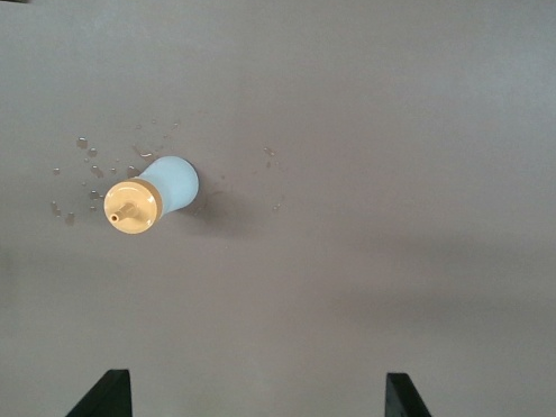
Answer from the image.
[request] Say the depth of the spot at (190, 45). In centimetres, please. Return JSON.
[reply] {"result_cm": 55.1}
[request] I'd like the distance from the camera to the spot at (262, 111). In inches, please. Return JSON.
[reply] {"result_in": 22.3}
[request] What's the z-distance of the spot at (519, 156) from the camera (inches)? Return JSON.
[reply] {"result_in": 22.3}
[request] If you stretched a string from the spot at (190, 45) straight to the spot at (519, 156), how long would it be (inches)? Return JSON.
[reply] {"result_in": 17.7}
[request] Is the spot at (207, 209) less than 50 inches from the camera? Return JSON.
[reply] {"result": true}
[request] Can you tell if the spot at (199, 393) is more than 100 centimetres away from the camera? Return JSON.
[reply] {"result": false}
